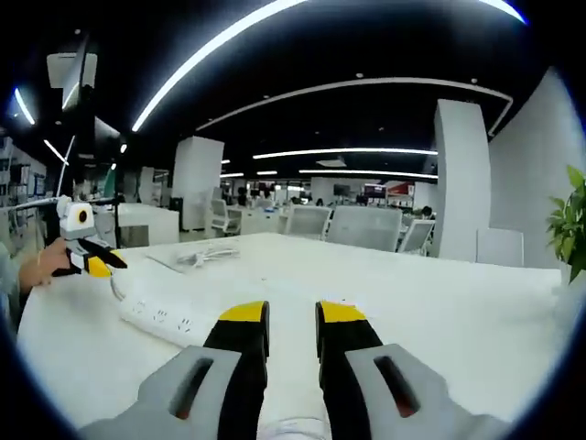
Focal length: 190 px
Is it the case that the strip at <165, 318> lies farther from the camera than the point at <370, 201>? Yes or no?
No
Report the depth value at the point at <331, 269>. (Unit: feet)
1.9
distance camera the point at <202, 192>
(Unit: feet)
14.5
camera to the point at <270, 358> distance pls
(Unit: feet)
0.6
Can you tell me whether the point at <173, 152> or the point at <312, 231> is closer to the camera?
point at <312, 231>
The point at <414, 199> is how far from the camera in feet?
12.4
